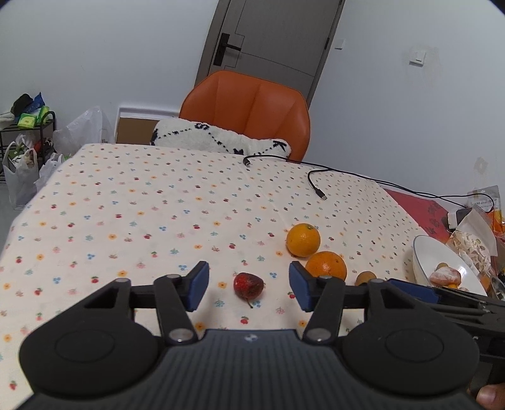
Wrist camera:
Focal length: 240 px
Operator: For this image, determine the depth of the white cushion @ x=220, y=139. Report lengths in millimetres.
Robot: 763 mm
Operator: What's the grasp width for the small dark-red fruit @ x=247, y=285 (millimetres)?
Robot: 28 mm
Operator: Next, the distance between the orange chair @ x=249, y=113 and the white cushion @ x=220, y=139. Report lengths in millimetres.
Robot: 188 mm
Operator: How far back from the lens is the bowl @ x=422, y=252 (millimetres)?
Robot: 312 mm
